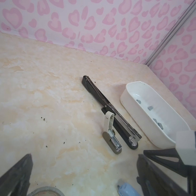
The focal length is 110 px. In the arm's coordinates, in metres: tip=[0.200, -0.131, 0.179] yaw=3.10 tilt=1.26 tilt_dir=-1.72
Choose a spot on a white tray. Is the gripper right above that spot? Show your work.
White tray: at (139, 117)
Going straight down, the gripper lands at: (53, 188)
Gap right in the picture ≈ 0.257 m
Gap up in the picture ≈ 0.190 m
Picture right, in the arm's axes = (cos(yaw), sin(yaw)) = (cos(3.10), sin(3.10)) = (-0.999, 0.042)
Picture up, in the arm's axes = (-sin(yaw), cos(yaw)) = (-0.042, -0.999)
Move = gap right × picture right + gap up × picture up = 0.257 × (-0.999, 0.042) + 0.190 × (-0.042, -0.999) = (-0.265, -0.179) m
New position = tip + move = (0.200, -0.131) + (-0.265, -0.179) = (-0.065, -0.310) m
Length of the move = √((-0.265)² + (-0.179)²) = 0.320 m
Lined up (within 0.02 m)? 0.320 ≥ 0.02, so no
